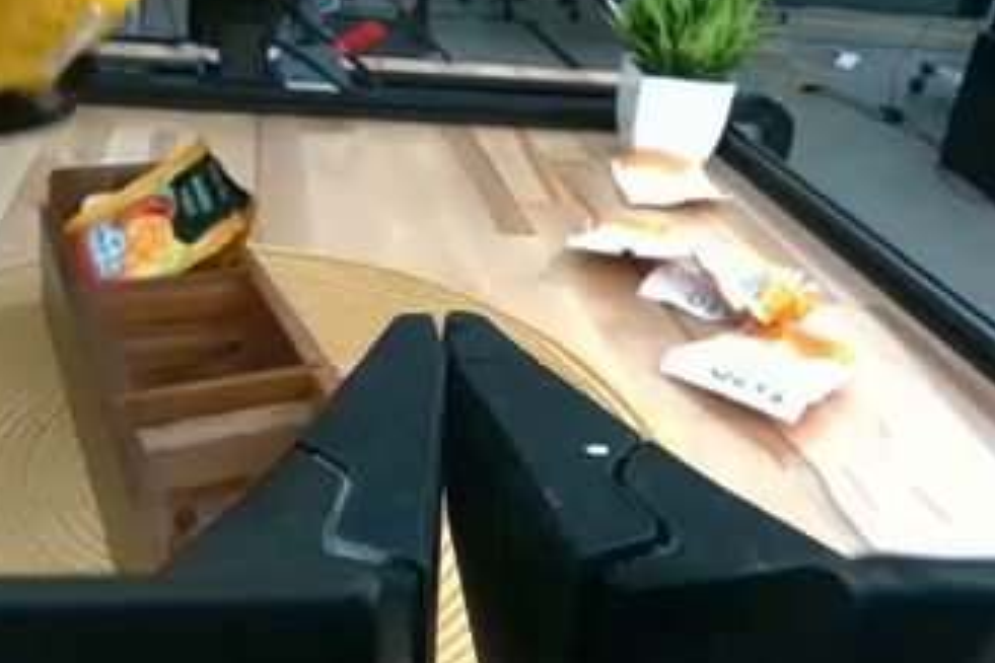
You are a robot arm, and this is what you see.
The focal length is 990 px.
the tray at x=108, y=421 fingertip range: 22.3 cm
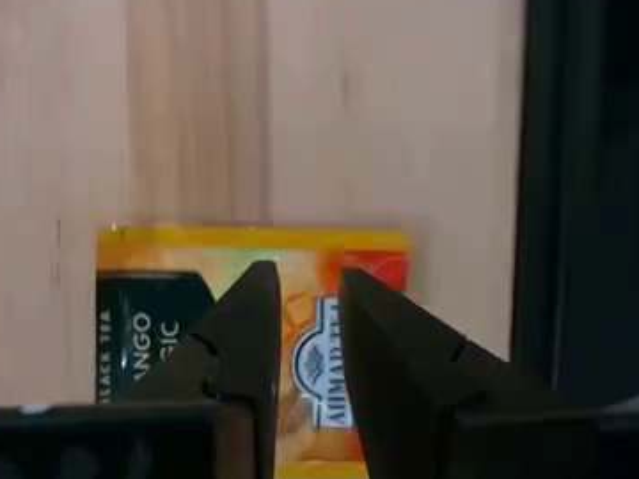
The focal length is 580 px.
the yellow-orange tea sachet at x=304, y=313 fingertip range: 4.7 cm
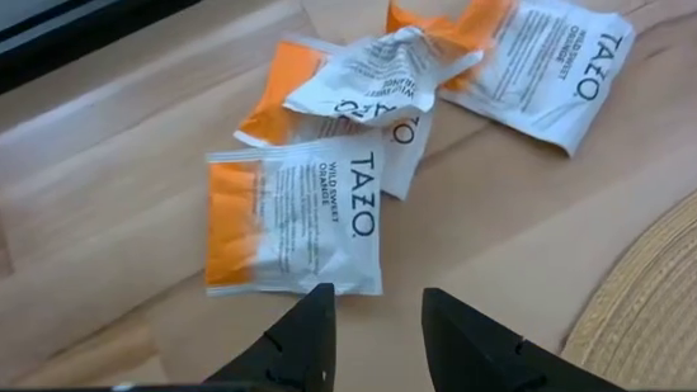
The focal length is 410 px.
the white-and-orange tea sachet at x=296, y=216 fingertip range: 7.7 cm
